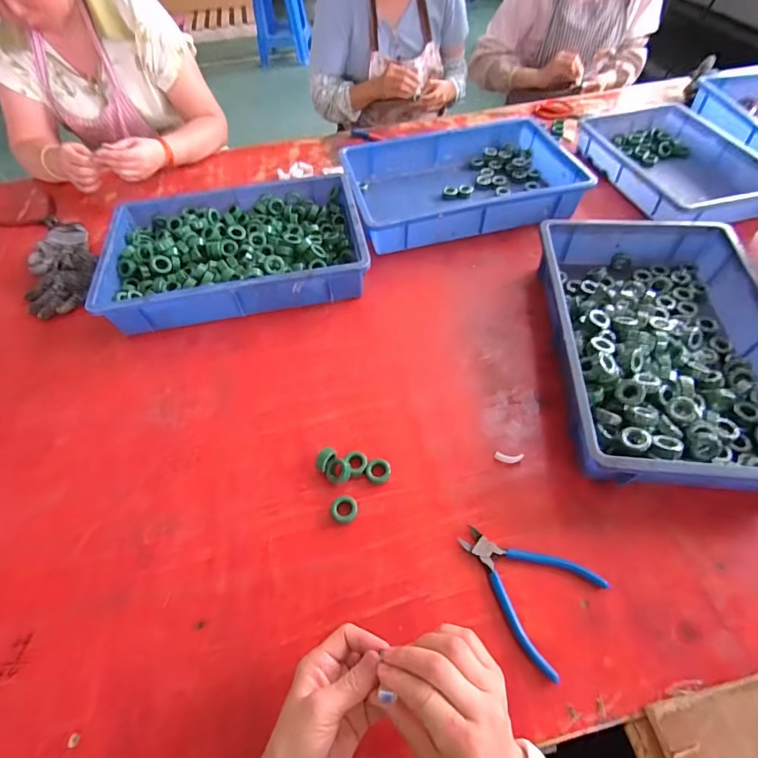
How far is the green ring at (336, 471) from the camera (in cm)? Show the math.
Endpoints: (336, 457), (336, 484)
Actual span ≈ 3.4 cm
Span in the image = 484 - 457 = 27 px
Focal length ≈ 410 px
Depth = focal length · actual span / span in the image = 410 · 3.4 / 27 = 51.6 cm
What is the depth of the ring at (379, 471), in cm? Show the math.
Endpoints: (377, 458), (377, 485)
Actual span ≈ 3.4 cm
Span in the image = 485 - 458 = 27 px
Depth = focal length · actual span / span in the image = 410 · 3.4 / 27 = 51.6 cm
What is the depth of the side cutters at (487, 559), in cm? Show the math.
Endpoints: (469, 526), (557, 683)
Actual span ≈ 19.4 cm
Span in the image = √((557 - 469)² + (683 - 526)²) = 180 px
Depth = focal length · actual span / span in the image = 410 · 19.4 / 180 = 44.2 cm
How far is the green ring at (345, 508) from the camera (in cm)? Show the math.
Endpoints: (344, 495), (344, 524)
Actual span ≈ 3.5 cm
Span in the image = 524 - 495 = 29 px
Depth = focal length · actual span / span in the image = 410 · 3.5 / 29 = 49.5 cm
